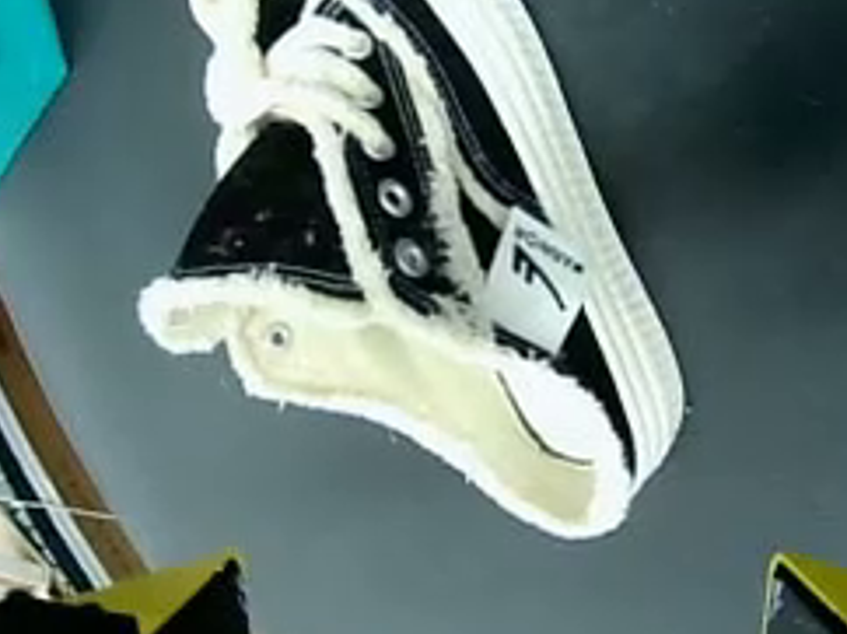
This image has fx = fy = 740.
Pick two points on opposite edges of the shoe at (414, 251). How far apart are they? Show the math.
Physical size ≈ 15.0 cm
Edges: (340, 411), (526, 15)
Size in pixels = √((526 - 340)² + (411 - 15)²) = 438 px
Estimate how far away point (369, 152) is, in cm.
20.4
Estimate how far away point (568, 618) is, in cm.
35.1
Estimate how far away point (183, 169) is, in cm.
38.4
